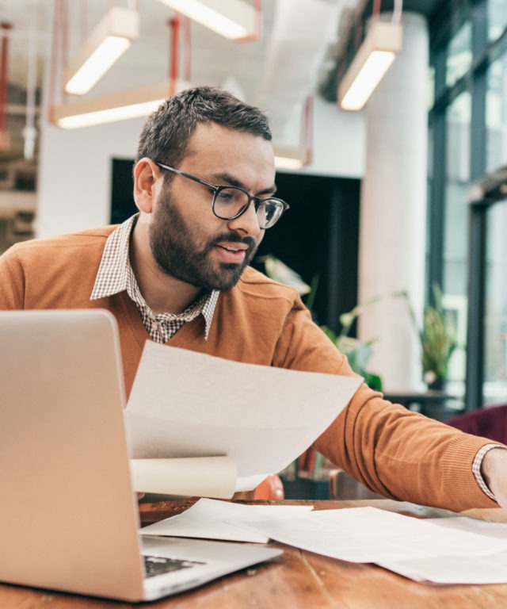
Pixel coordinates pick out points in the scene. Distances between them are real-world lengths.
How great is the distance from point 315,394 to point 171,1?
7.98 ft

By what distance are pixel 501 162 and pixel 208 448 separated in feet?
15.4

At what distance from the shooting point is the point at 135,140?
264 inches

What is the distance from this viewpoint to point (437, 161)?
656 centimetres

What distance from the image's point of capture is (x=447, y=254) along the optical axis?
6262 mm

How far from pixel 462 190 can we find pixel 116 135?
10.5 feet

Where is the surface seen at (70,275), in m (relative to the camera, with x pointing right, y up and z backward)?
(-0.35, 0.06, -1.36)

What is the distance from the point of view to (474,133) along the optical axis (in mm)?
5383

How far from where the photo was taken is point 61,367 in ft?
1.92

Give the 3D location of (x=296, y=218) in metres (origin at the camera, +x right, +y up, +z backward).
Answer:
(0.56, 1.12, -9.27)

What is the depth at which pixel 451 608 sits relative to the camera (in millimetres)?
649

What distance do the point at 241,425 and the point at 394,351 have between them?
17.5 ft

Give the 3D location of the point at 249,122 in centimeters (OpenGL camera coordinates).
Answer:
(-1, 34, -131)

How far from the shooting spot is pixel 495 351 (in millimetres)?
4699

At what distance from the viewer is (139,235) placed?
1466 millimetres

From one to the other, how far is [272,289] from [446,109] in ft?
18.0

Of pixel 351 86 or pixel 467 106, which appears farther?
pixel 467 106

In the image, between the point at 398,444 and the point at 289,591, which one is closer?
the point at 289,591

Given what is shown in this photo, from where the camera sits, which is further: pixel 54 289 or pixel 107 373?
pixel 54 289

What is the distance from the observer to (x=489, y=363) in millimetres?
4750

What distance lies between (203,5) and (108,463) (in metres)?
2.54

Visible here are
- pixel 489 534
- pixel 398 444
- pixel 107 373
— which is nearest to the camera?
pixel 107 373

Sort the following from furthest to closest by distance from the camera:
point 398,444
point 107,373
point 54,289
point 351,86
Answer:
point 351,86 > point 54,289 > point 398,444 > point 107,373
